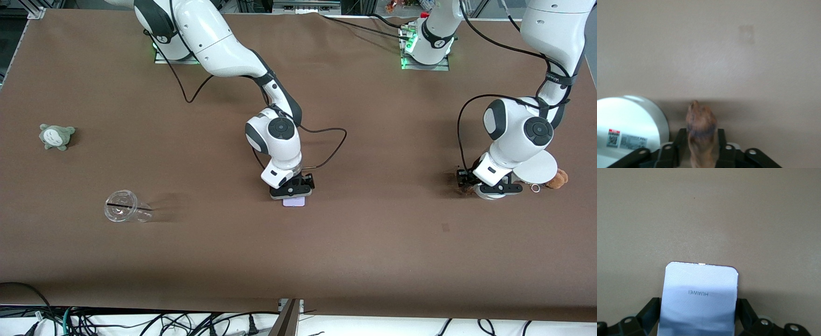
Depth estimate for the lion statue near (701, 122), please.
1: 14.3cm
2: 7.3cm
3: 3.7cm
1
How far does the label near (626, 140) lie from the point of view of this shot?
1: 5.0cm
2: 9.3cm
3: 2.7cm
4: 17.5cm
4
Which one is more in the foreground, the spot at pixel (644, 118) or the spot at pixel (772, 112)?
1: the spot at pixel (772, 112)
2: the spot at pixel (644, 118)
2
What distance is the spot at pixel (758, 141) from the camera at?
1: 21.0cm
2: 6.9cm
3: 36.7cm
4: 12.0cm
1
